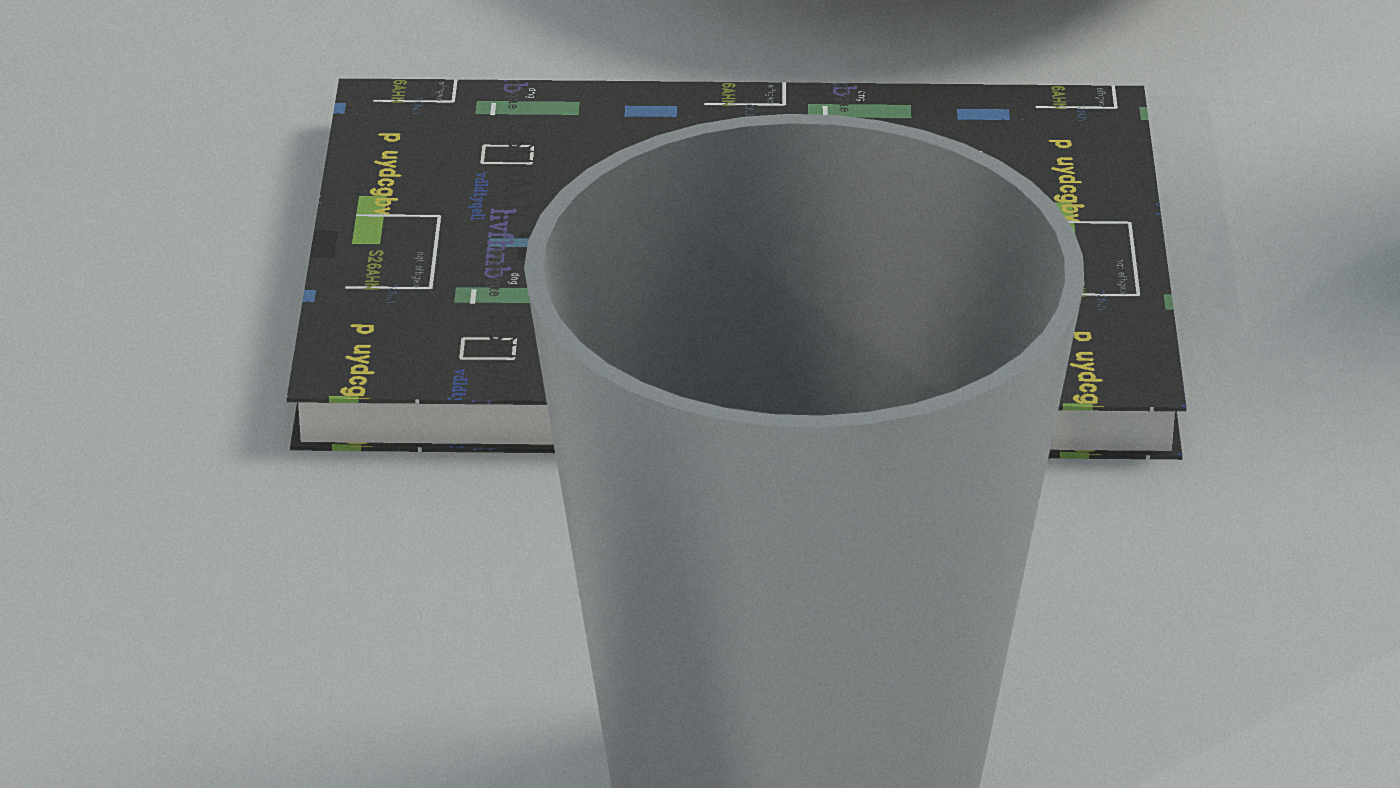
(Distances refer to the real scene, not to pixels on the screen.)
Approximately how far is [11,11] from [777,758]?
35.3cm

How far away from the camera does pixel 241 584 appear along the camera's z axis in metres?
0.784

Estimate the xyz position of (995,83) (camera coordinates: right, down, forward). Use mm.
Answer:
(65, -68, 928)

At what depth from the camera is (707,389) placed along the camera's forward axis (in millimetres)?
720

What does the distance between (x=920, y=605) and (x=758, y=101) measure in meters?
0.256

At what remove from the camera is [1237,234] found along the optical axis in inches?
34.64

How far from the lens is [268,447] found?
2.686 feet

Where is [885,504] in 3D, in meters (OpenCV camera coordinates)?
(0.028, 0.017, 0.643)

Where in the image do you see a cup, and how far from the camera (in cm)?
(801, 528), 64.5 cm

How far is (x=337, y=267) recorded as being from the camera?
0.847m

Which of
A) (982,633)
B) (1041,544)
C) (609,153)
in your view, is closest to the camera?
(982,633)

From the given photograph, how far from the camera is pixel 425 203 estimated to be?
86.6 cm

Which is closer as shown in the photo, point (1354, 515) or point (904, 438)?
point (904, 438)

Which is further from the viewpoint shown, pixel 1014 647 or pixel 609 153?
pixel 609 153

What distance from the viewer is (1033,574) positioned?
78.7 centimetres

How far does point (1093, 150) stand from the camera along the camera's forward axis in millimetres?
883

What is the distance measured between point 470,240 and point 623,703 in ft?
0.609

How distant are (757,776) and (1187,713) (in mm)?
105
